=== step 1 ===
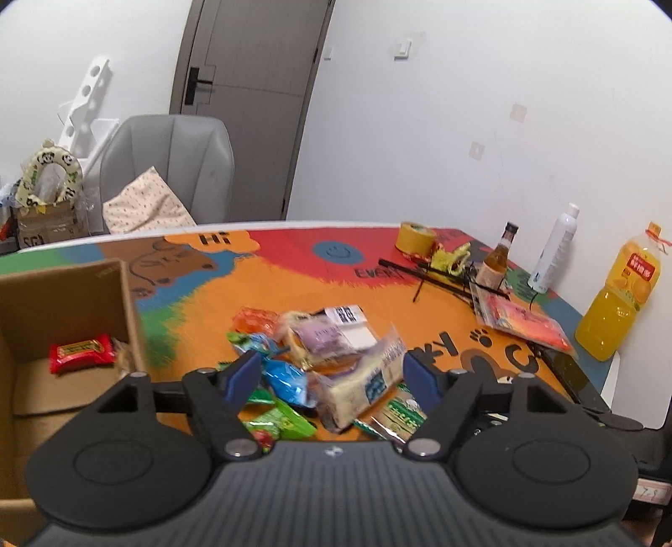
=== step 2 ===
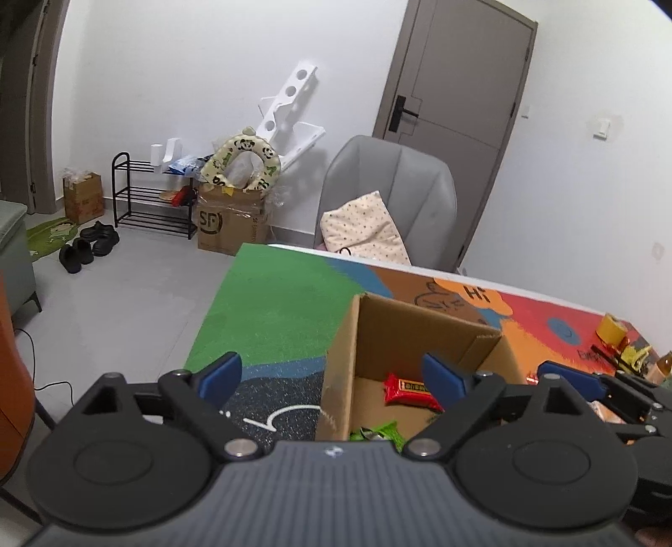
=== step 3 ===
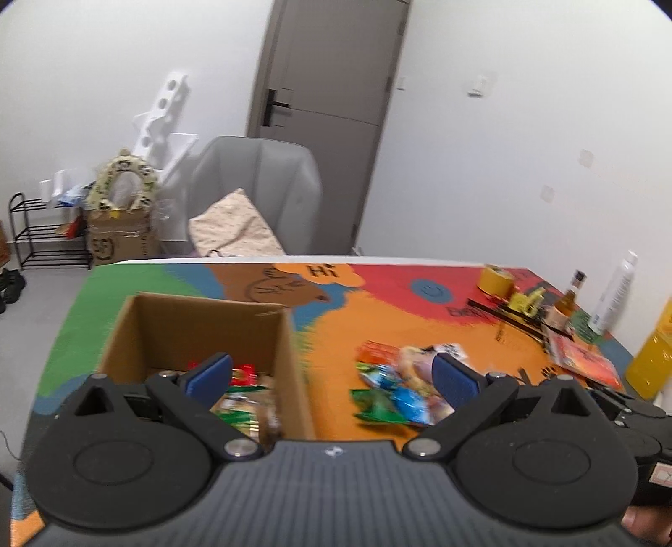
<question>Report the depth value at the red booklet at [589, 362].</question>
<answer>17.3 in</answer>
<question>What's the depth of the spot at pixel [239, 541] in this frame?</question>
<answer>1.3 in</answer>
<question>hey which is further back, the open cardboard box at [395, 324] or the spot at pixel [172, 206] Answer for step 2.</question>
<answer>the spot at pixel [172, 206]</answer>
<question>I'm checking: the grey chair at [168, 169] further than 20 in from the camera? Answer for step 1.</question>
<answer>yes</answer>
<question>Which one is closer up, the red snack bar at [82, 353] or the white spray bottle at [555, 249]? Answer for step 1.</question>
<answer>the red snack bar</answer>
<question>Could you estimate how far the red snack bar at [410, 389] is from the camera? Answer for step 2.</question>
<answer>11.2 in</answer>
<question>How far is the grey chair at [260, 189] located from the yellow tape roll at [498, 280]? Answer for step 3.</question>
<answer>32.9 in</answer>
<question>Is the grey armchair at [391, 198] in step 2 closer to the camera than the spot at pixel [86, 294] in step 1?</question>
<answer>no</answer>
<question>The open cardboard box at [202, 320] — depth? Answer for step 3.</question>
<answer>11.0 in</answer>
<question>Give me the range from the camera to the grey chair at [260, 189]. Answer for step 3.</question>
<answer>42.2 in</answer>
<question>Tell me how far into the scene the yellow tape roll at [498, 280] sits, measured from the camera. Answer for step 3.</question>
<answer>24.6 in</answer>
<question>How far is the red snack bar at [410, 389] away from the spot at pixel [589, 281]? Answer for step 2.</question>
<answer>47.0 in</answer>
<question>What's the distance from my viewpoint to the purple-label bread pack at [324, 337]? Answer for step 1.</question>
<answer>11.6 in</answer>
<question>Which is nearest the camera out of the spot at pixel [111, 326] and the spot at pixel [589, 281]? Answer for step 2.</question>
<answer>the spot at pixel [589, 281]</answer>
